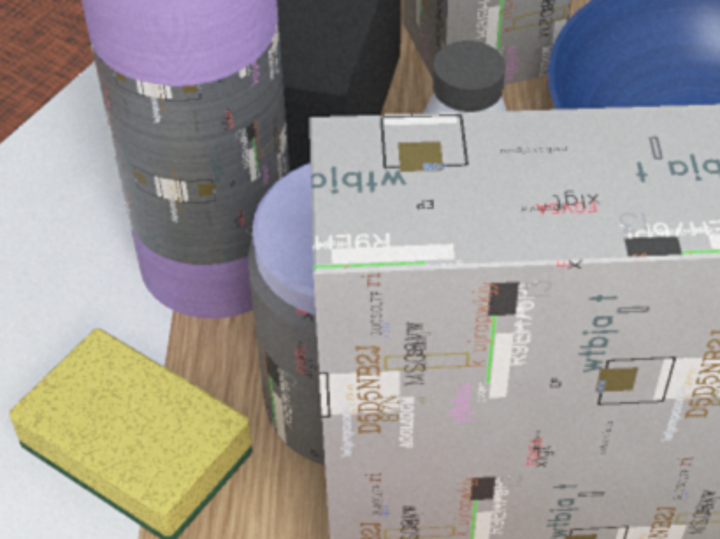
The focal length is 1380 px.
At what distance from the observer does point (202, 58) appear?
53.2 centimetres

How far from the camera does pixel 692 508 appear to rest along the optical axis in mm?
508

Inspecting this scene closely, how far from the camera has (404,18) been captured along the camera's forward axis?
78.1 cm

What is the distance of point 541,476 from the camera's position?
1.592 ft

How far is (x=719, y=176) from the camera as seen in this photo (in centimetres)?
41.3
